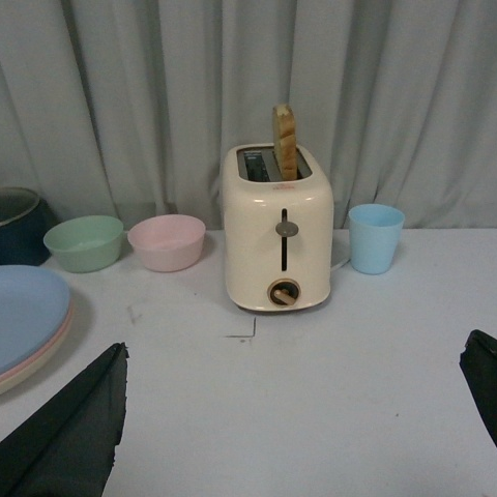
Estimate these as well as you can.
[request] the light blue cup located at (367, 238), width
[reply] About 6.5 centimetres
